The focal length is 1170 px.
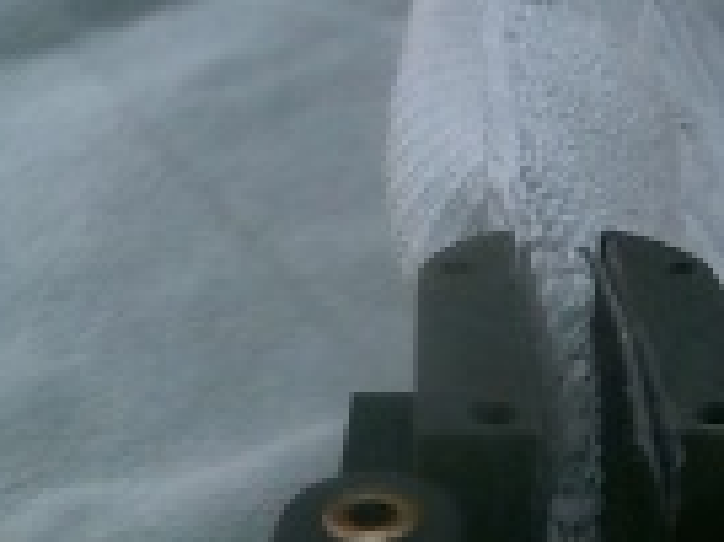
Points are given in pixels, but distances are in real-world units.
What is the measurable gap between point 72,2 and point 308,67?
0.074 m

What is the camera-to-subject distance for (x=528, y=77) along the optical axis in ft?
0.530

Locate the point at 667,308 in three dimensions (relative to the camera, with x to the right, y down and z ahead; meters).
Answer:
(0.025, 0.003, 0.095)

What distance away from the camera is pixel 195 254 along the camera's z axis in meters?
0.298

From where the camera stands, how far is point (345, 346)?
0.284 metres

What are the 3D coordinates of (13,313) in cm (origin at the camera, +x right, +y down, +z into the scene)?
(-7.8, 1.0, 26.8)

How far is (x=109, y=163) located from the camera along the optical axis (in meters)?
0.319

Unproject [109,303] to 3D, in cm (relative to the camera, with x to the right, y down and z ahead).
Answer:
(-5.8, 0.7, 27.8)

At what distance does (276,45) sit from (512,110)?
0.239m

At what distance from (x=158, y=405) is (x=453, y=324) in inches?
6.72

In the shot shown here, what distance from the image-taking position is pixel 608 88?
0.173 m

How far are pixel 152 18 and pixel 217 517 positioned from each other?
0.195m

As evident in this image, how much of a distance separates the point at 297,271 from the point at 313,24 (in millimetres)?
122

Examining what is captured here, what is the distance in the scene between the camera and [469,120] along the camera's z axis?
0.475 feet

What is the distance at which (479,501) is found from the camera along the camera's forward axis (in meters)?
0.080

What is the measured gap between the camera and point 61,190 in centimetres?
30.5

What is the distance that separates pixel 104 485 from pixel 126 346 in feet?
0.131

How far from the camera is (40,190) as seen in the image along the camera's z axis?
0.304 m
